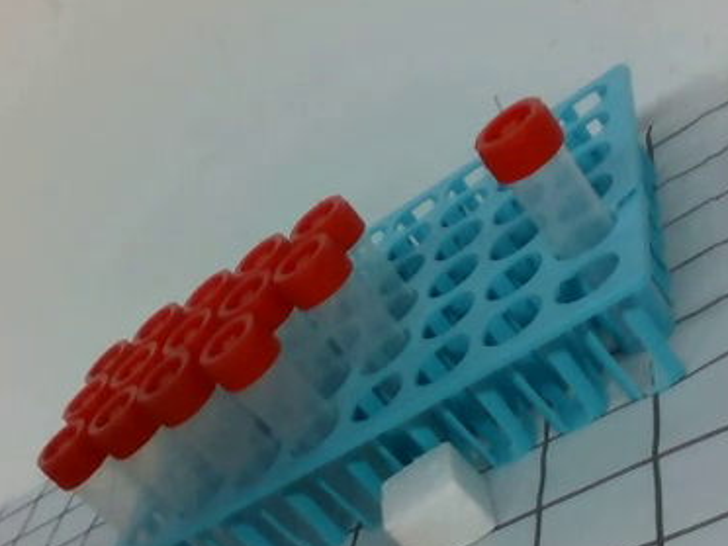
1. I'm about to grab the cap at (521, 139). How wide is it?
2.9 centimetres
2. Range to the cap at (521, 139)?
40.6 centimetres
